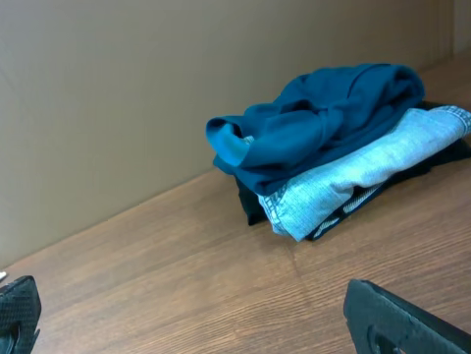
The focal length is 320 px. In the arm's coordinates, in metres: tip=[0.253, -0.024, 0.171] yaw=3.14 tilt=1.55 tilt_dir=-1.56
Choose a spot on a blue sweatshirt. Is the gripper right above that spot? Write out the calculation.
Blue sweatshirt: pixel (320, 118)
Spot straight below the gripper: below the image
Offset right in the image ≈ 0.113 m
Offset up in the image ≈ 0.291 m
Image right, in the arm's axes = (cos(yaw), sin(yaw)) = (cos(3.14), sin(3.14)) = (-1.000, 0.002)
Image up, in the arm's axes = (-sin(yaw), cos(yaw)) = (-0.002, -1.000)
Move = offset right × image right + offset up × image up = 0.113 × (-1.000, 0.002) + 0.291 × (-0.002, -1.000) = (-0.114, -0.291) m
Target = tip + move = (0.253, -0.024) + (-0.114, -0.291) = (0.139, -0.315) m
Distance to move = √((-0.114)² + (-0.291)²) = 0.313 m
Lined up (within 0.02 m)? 0.313 ≥ 0.02, so no
